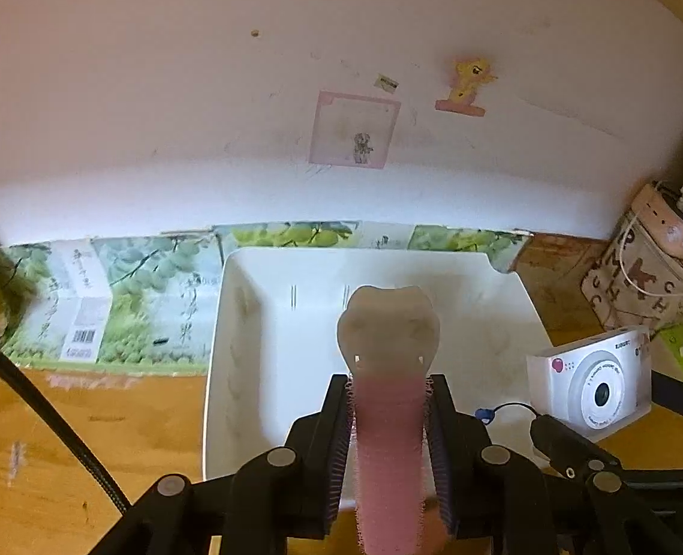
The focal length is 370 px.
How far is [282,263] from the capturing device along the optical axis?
372 millimetres

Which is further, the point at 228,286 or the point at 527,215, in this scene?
the point at 527,215

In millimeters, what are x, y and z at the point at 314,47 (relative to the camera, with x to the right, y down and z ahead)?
(-26, -180, 248)

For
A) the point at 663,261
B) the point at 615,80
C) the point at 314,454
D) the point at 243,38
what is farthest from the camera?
the point at 663,261

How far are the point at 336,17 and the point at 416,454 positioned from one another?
28.7 cm

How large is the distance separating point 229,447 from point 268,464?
0.23 meters

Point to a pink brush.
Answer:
(390,467)

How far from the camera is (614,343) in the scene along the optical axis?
5.98 inches

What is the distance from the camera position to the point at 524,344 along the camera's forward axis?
350mm

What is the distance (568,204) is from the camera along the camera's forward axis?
38.9 cm

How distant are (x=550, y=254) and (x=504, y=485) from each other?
1.549ft

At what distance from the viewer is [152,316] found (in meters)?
0.39

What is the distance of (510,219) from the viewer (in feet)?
1.31

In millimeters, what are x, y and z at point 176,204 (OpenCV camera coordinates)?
(-164, -71, 332)

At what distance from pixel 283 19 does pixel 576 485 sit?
312mm

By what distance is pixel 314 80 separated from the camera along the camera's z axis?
0.882ft

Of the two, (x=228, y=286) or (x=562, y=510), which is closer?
(x=562, y=510)

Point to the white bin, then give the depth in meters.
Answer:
(241, 311), 0.385 meters

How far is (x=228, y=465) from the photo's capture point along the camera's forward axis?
255 millimetres
